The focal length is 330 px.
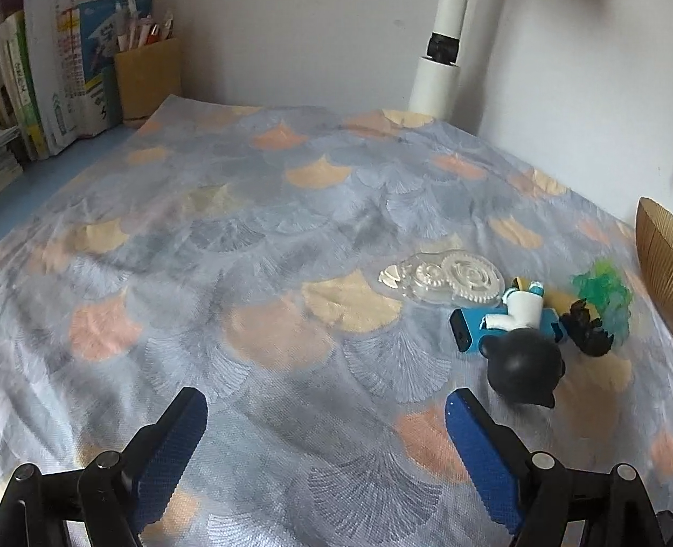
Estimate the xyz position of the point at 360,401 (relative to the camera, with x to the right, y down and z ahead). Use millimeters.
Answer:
(11, 57, 141)

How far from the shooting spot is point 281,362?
15.0 cm

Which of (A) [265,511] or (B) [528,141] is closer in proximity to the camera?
(A) [265,511]

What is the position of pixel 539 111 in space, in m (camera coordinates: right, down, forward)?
(0.266, -0.217, 0.336)

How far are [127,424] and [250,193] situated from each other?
0.632 ft

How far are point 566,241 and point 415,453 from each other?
27.0cm

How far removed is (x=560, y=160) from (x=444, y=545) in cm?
46.7

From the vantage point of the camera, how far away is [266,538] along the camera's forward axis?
0.091 metres

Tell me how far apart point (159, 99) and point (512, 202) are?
0.466 meters

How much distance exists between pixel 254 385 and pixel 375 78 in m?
0.392

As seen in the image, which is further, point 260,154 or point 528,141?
point 528,141

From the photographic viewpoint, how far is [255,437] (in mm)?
122

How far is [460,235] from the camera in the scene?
24.8 cm

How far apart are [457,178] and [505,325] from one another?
17.5cm

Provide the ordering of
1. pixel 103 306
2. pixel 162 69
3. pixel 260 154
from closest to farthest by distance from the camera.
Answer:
pixel 103 306 < pixel 260 154 < pixel 162 69

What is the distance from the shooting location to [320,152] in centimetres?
30.2

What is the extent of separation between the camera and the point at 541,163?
38.0cm

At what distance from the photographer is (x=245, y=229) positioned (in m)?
0.219

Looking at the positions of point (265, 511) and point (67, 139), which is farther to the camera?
point (67, 139)

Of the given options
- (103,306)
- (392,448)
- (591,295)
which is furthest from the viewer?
(591,295)

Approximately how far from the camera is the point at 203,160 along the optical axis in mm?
292

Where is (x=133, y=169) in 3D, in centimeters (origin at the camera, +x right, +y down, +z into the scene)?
(-20.2, -10.9, 27.7)

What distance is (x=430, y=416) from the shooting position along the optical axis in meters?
0.139
